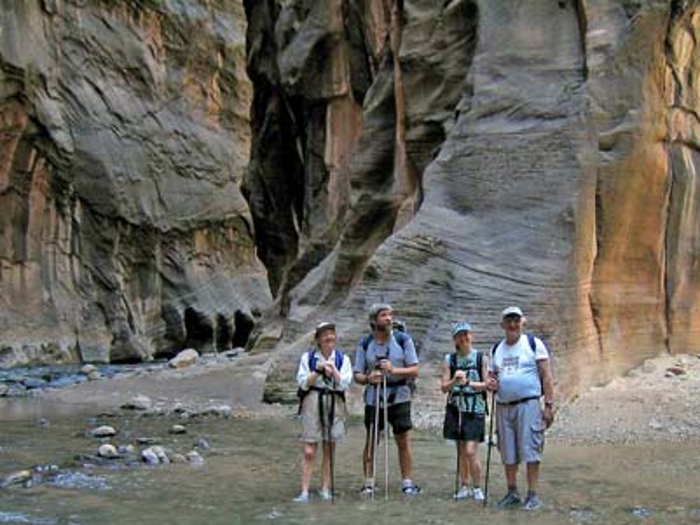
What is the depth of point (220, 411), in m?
12.836
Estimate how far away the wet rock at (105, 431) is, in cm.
1055.5
